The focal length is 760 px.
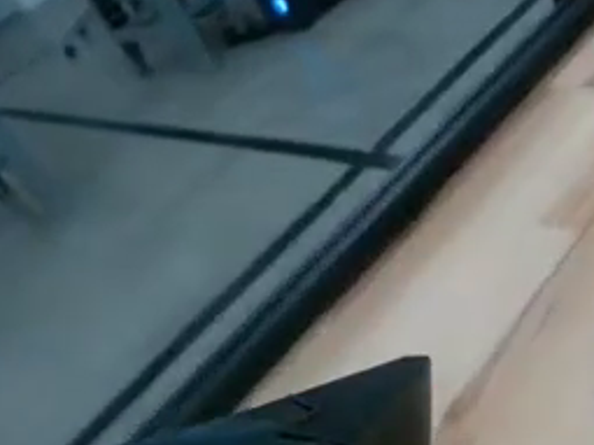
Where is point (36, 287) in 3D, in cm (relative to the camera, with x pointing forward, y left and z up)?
(257.7, 80.2, -21.0)

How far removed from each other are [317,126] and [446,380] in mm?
2374

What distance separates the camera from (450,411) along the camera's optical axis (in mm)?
290

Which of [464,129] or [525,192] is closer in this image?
[525,192]

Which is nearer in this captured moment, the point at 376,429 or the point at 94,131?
the point at 376,429

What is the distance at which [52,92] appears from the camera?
440.0 cm

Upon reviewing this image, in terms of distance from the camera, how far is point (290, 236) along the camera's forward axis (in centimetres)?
211.7

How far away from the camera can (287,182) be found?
7.860ft

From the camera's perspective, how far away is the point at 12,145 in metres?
3.155

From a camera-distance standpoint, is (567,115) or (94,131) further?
(94,131)

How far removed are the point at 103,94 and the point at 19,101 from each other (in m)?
0.702

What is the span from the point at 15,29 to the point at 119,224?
313.9cm

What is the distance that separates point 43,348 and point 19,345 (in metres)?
0.102

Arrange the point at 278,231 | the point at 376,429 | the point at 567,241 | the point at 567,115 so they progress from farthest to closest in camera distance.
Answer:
the point at 278,231, the point at 567,115, the point at 567,241, the point at 376,429

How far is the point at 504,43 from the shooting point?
2511mm

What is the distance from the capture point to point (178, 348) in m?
1.934

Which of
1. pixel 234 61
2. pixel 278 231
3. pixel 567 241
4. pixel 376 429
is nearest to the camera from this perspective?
pixel 376 429

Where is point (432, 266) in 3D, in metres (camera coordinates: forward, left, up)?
(0.366, -0.067, -0.022)

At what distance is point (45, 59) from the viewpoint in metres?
4.953

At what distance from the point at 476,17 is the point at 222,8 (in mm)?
1422

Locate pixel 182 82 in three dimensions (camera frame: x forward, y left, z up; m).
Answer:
(3.665, 0.498, 0.639)

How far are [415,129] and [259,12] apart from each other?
5.422ft

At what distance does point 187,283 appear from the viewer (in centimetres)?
217.4
